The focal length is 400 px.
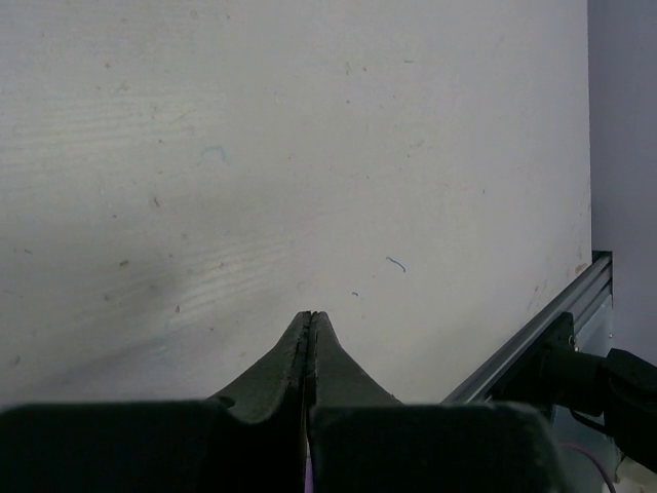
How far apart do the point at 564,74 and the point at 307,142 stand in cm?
40.6

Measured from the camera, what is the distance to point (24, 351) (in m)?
0.147

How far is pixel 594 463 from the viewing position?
577mm

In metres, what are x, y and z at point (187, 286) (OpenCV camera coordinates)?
(-0.069, 0.017, 0.187)

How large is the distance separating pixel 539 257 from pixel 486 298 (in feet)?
0.408

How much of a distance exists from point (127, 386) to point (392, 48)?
0.832 feet

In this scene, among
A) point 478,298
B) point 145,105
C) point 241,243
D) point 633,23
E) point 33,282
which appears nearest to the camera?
point 33,282

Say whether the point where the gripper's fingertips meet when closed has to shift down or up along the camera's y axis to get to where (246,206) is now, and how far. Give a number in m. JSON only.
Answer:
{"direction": "up", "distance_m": 0.046}

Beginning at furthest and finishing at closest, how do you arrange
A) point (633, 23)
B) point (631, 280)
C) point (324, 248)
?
point (631, 280), point (633, 23), point (324, 248)

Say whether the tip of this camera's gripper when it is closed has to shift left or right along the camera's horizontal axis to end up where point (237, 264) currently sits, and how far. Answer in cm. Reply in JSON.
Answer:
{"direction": "left", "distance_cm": 4.1}

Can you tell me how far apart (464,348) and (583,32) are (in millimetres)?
442

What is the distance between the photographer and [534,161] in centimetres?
43.1

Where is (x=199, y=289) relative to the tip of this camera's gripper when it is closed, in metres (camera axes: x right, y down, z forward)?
(-0.057, -0.006, 0.043)

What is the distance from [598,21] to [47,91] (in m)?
0.663

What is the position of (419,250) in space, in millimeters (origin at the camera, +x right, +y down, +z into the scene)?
(64, 0, 304)

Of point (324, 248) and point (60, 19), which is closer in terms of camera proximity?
point (60, 19)

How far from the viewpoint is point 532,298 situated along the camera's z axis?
1.481 feet

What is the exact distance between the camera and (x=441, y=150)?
316mm

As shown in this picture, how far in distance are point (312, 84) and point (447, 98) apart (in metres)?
0.137

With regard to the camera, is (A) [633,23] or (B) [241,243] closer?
(B) [241,243]

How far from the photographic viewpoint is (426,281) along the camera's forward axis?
12.34 inches

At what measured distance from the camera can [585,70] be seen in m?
0.519

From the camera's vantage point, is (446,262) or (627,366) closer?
(446,262)

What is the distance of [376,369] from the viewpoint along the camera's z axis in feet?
0.919

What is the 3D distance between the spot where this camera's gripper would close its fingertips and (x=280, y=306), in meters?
0.079

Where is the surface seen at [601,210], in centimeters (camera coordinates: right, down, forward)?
(41.1, -6.1, 61.2)

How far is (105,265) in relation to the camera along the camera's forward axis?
0.535ft
